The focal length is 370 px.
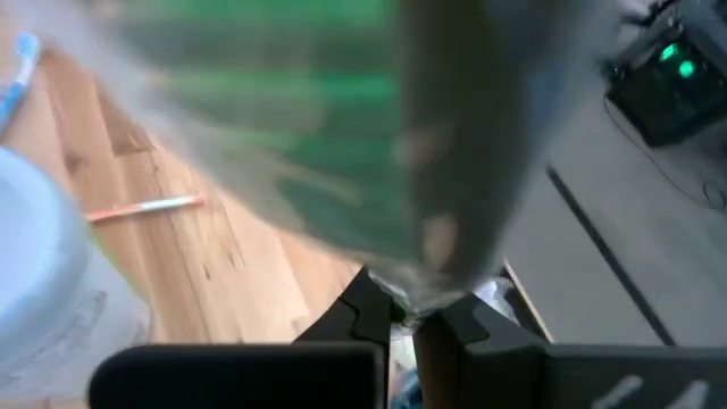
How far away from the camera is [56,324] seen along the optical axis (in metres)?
0.170

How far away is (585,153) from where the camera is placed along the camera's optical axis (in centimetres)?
209.6

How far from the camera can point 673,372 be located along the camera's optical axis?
1.36 inches

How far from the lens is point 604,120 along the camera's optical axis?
230.8 centimetres

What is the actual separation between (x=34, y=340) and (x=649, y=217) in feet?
8.307

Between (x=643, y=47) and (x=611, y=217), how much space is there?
4.231 feet

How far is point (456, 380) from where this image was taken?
0.060m

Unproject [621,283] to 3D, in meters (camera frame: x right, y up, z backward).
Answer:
(1.228, -0.369, -1.737)

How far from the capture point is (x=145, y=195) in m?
0.384

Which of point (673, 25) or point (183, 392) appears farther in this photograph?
point (673, 25)

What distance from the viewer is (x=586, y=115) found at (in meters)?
2.273

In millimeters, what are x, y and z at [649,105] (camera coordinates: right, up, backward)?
(1796, 633, -2296)

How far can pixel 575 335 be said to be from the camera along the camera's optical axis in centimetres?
151.9

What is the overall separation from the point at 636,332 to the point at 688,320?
1.224ft

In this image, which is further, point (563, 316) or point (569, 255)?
point (569, 255)

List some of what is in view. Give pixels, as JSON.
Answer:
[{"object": "wrapped toothbrush", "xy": [342, 148]}]

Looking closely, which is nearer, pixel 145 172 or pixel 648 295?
pixel 145 172

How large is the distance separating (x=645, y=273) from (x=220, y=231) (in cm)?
213.6
